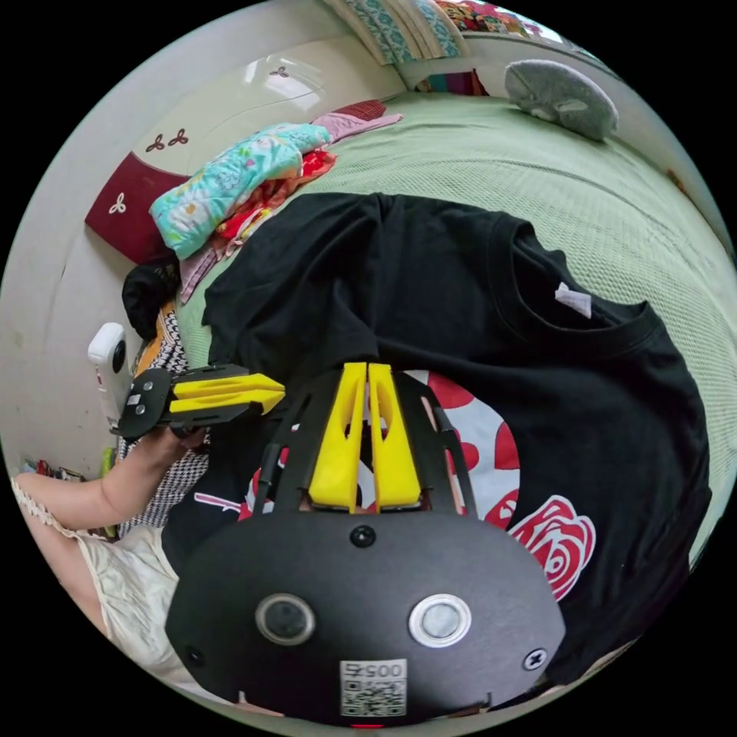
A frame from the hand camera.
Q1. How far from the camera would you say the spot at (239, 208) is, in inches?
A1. 15.0 in

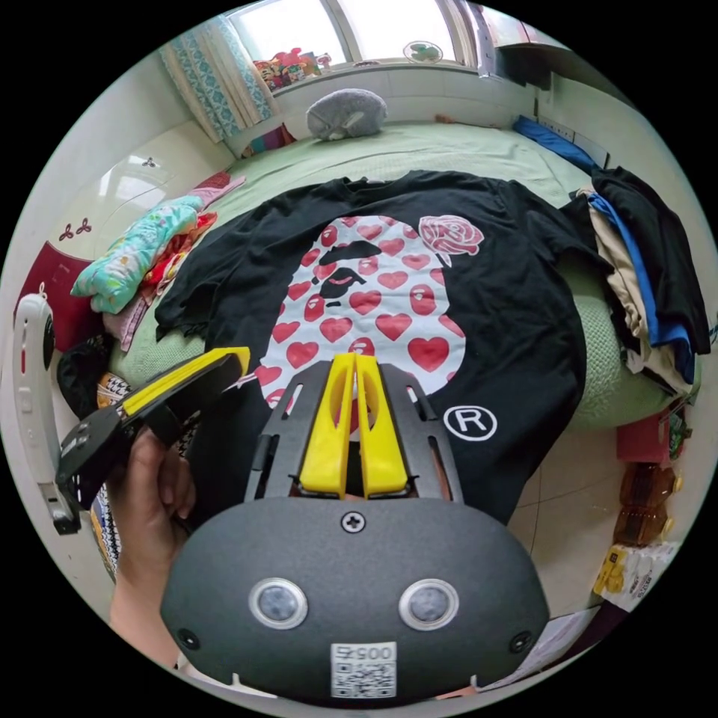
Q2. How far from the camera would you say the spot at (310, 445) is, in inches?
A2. 2.8 in

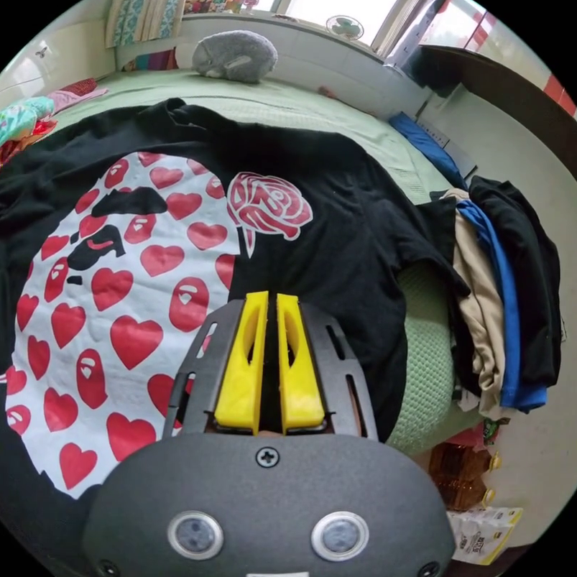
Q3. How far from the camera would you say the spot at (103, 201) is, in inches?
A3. 5.8 in

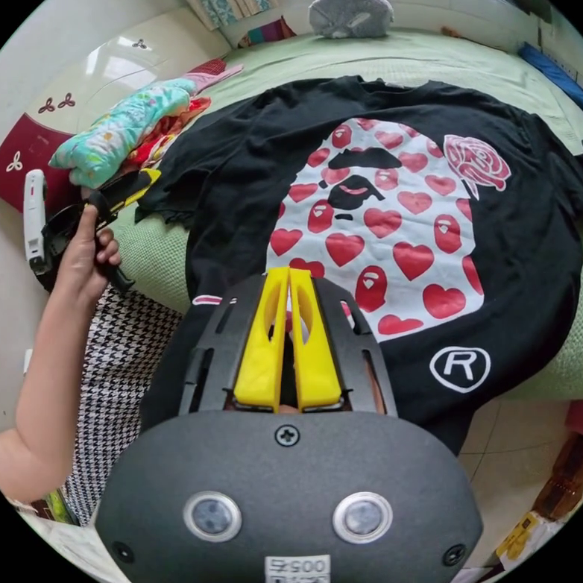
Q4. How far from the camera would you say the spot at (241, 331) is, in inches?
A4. 3.2 in

